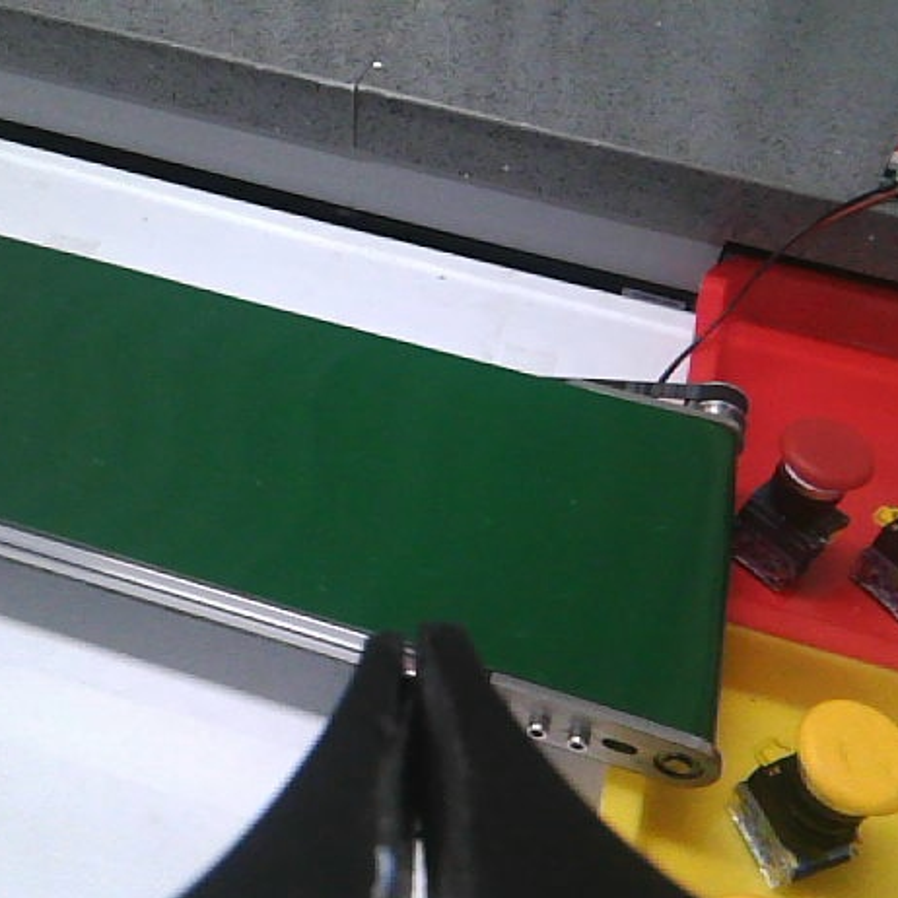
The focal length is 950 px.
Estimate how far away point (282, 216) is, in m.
0.60
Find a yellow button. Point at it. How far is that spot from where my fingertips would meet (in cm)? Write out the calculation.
Where the fingertips would meet: pixel (430, 707), depth ~ 11.7 cm
Yellow button: pixel (860, 762), depth ~ 30.2 cm
Ahead = object depth - fingertip depth = 30.2 - 11.7 = 18.5 cm
Right of the fingertips ~ 13.9 cm
Down from the fingertips ~ 6.8 cm
Total distance = sqrt(ahead**2 + right**2 + down**2) = sqrt(18.5**2 + 13.9**2 + 6.8**2) = 24.1 cm
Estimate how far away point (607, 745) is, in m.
0.32
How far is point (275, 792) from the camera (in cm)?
36.1
